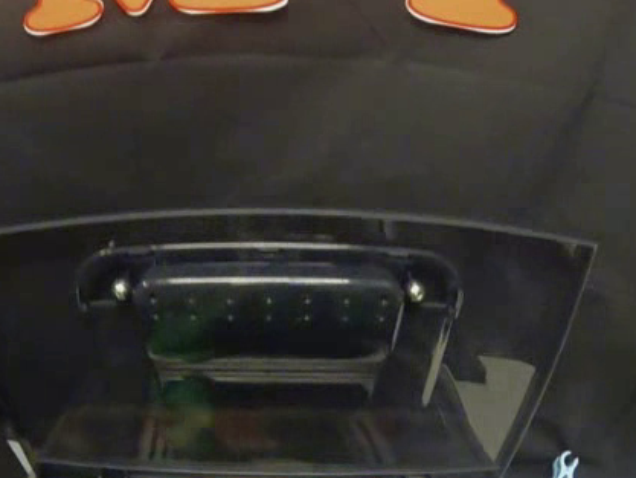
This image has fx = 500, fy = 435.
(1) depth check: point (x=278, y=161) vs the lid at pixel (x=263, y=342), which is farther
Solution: point (x=278, y=161)
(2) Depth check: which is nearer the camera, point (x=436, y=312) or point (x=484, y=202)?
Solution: point (x=436, y=312)
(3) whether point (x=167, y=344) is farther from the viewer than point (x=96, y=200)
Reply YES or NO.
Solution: NO
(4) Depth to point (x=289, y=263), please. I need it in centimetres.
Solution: 25.7
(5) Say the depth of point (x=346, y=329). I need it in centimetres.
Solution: 27.4
